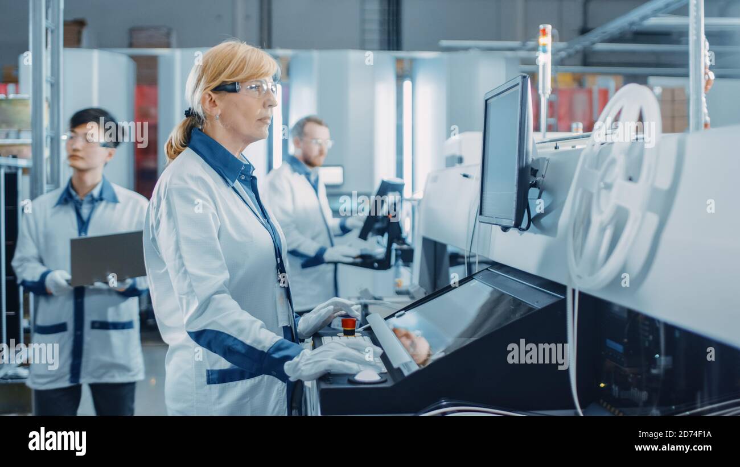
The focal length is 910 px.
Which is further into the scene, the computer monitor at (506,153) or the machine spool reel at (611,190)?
The computer monitor.
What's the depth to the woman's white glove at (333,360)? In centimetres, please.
186.7 centimetres.
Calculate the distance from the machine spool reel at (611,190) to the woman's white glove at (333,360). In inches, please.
26.0 inches.
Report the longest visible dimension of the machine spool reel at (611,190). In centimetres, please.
42.5 centimetres.
